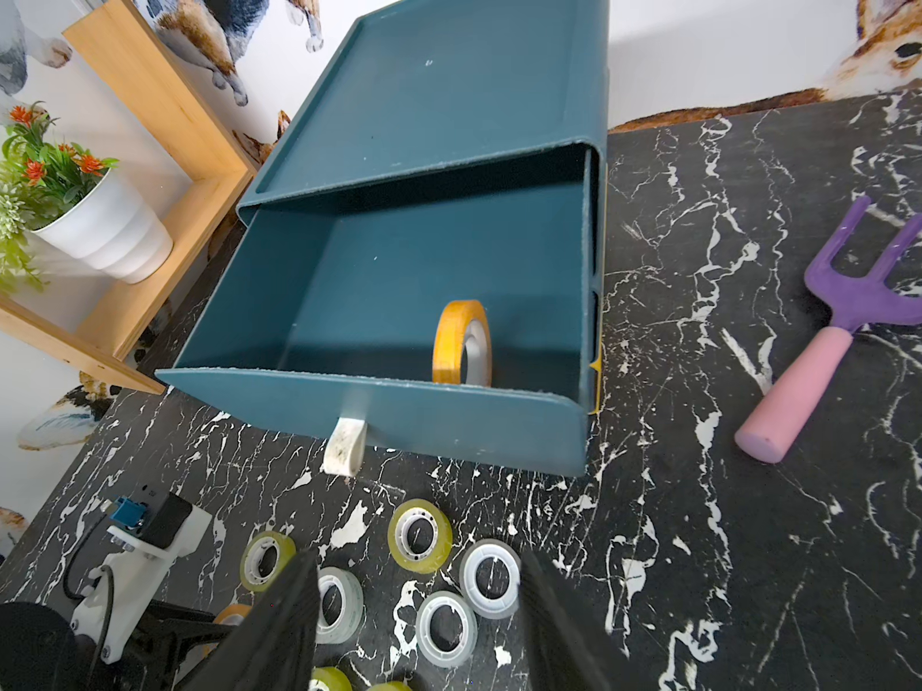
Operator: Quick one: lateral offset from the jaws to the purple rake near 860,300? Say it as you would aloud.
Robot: thirty-one centimetres to the right
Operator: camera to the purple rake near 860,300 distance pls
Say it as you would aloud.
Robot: twenty-seven centimetres
